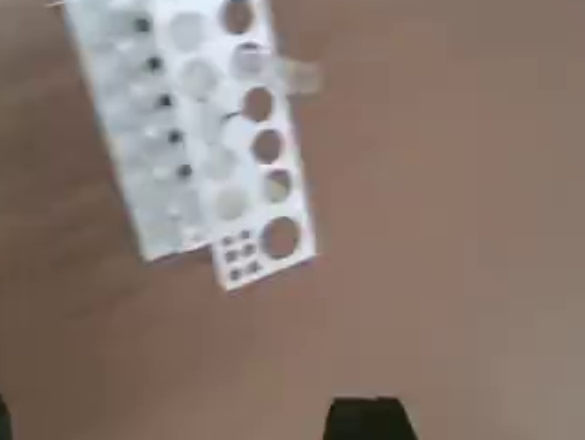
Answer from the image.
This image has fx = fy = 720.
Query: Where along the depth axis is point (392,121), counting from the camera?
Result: I'd say 608 mm.
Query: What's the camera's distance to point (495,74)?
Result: Maybe 641 mm.
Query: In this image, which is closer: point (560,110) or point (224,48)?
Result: Point (224,48), by the look of it.
